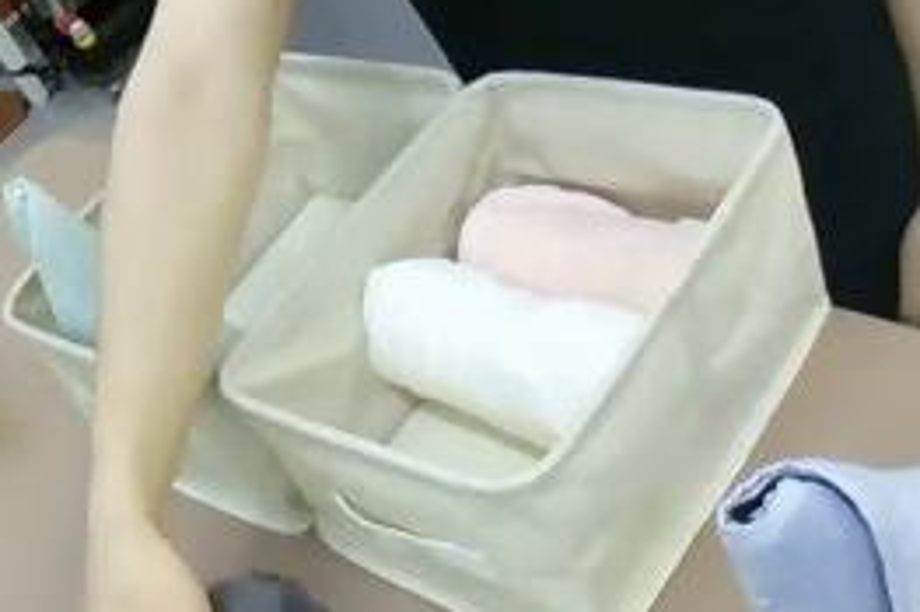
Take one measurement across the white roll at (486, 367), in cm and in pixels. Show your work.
Real size ~ 7.1 cm
Opposite edges: (474, 413), (509, 289)
Apparent size = sqrt((509 - 474)**2 + (413 - 289)**2) = 129 px
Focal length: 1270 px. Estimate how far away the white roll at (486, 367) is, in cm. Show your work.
Distance = focal length * real size / apparent size = 1270 * 7.1 / 129 = 69.9 cm
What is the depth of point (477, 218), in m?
0.779
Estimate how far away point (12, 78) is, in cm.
346.6
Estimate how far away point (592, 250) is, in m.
0.725
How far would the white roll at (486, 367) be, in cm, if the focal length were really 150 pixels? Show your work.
Distance = focal length * real size / apparent size = 150 * 7.1 / 129 = 8.3 cm
